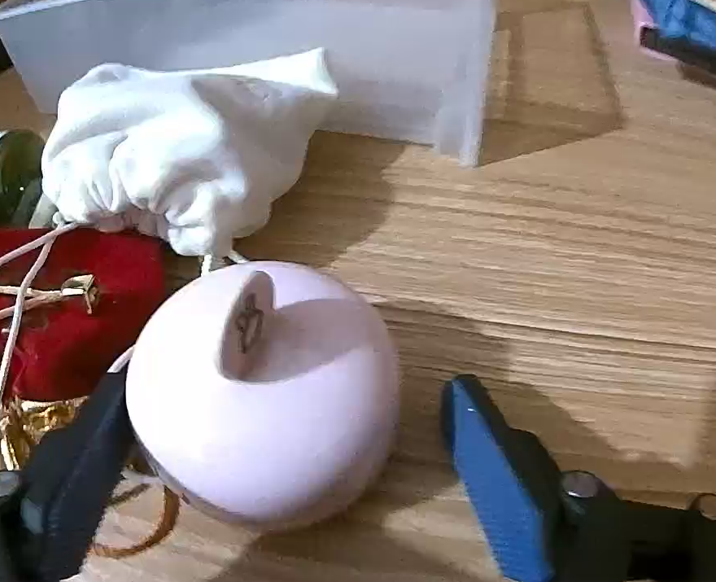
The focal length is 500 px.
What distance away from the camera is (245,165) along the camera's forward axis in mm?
139

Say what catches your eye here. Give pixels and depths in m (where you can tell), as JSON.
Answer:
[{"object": "pink round case", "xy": [263, 399], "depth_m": 0.086}, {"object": "white drawstring bag", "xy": [181, 146], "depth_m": 0.129}, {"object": "clear bin", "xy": [263, 41]}, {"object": "red pouch", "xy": [51, 317], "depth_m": 0.119}]

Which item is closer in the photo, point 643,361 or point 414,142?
point 643,361

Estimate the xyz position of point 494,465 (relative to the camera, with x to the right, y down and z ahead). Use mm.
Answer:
(26, 32, 87)

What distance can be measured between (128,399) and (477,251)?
116 millimetres

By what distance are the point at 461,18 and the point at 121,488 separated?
173 millimetres

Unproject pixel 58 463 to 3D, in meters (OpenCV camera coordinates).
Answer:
(-0.049, 0.030, 0.070)

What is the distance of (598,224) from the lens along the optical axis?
0.550 ft

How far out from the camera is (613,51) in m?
0.252

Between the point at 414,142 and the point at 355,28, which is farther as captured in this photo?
the point at 414,142

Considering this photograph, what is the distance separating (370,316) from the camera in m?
0.106

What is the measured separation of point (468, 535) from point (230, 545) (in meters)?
0.057

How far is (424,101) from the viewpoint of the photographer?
177 mm

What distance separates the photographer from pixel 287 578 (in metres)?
0.104

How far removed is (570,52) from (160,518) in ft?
0.966

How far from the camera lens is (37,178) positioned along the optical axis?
16.5cm

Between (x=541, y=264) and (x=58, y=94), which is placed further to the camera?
(x=58, y=94)

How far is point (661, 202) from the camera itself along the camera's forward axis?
6.84 inches
